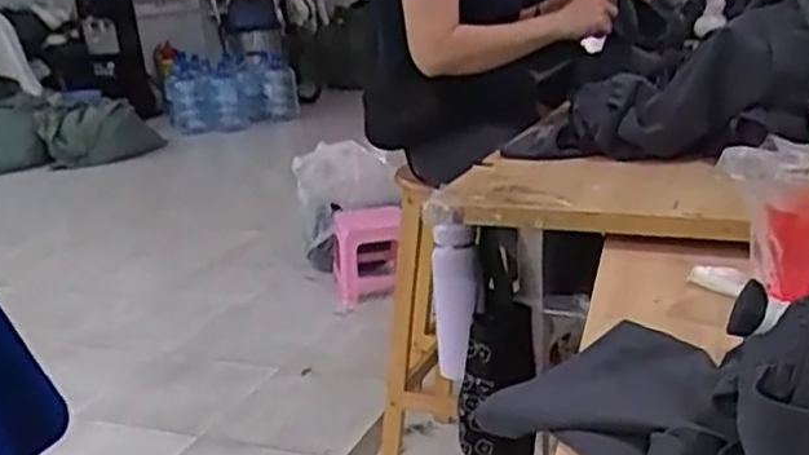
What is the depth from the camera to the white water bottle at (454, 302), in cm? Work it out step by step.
Opposite edges: (454, 222), (454, 383)
Real size parallel to the image plane ≈ 25.0 cm
Apparent size = 383 - 222 = 161 px
Focal length ≈ 850 px
Depth = focal length * real size / apparent size = 850 * 25.0 / 161 = 132.0 cm
